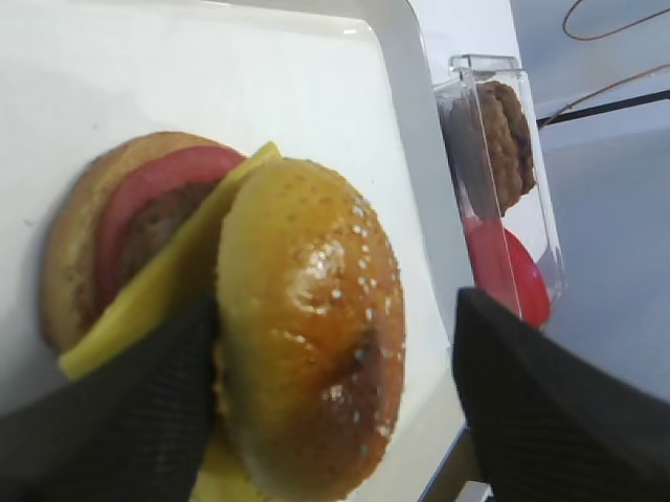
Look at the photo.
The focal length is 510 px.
Which way should you move, and how far in each direction, so you point directly at the smooth bun at (310, 290)?
Answer: Left: 6 mm, up: 20 mm.
Depth estimate for the smooth bun at (310, 290), please.
Answer: 105 mm.
